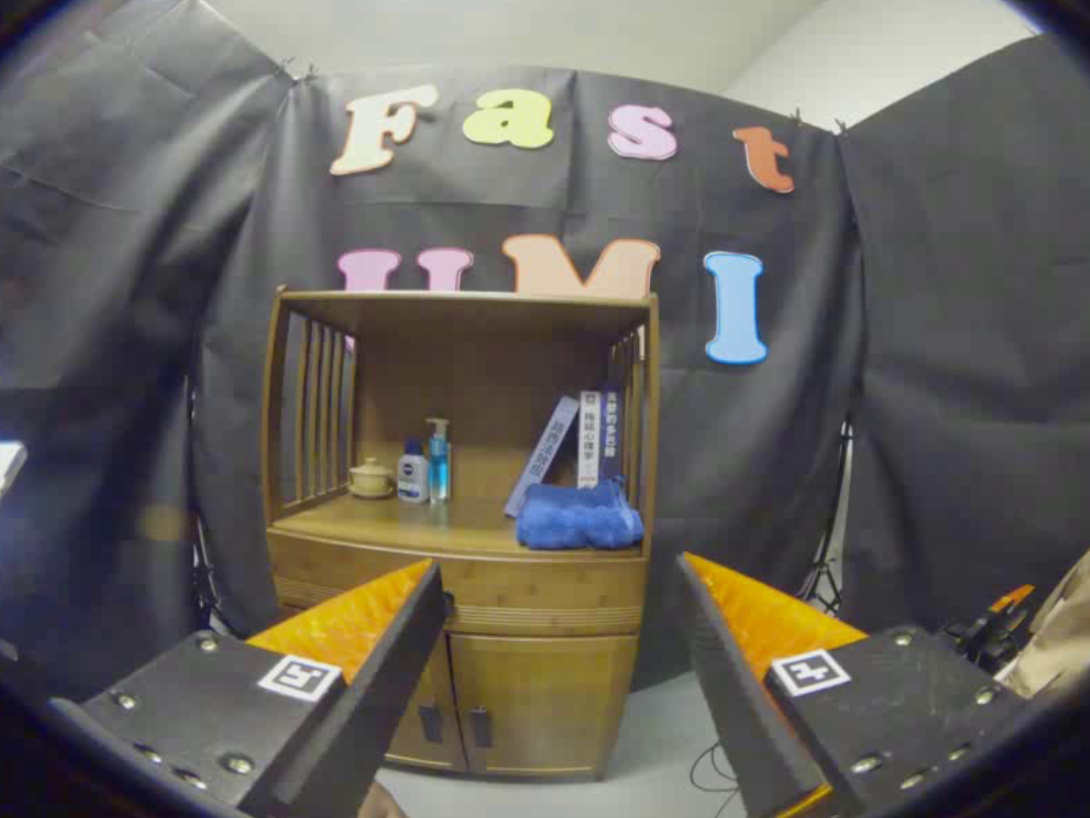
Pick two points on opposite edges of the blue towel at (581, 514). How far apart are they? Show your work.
Actual span ≈ 15.9 cm
Edges: (518, 514), (637, 514)
Apparent span = 637 - 518 = 119 px
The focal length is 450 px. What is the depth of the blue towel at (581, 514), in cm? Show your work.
Distance = focal length * actual span / apparent span = 450 * 15.9 / 119 = 60.1 cm
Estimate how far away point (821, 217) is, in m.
1.071
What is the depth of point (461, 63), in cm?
103.3
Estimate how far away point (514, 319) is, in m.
0.718
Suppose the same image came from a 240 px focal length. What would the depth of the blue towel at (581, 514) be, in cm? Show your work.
Distance = focal length * actual span / apparent span = 240 * 15.9 / 119 = 32.1 cm
